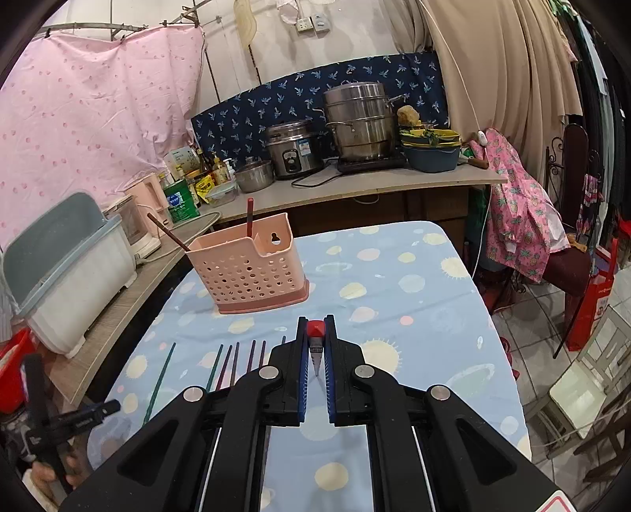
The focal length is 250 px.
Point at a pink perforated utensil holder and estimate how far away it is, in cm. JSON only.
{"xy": [246, 274], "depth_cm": 39.7}
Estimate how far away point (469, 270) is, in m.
1.02
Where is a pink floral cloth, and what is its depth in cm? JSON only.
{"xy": [518, 221], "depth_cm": 69.0}
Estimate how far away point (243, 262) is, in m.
0.38
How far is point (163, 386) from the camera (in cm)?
32.1
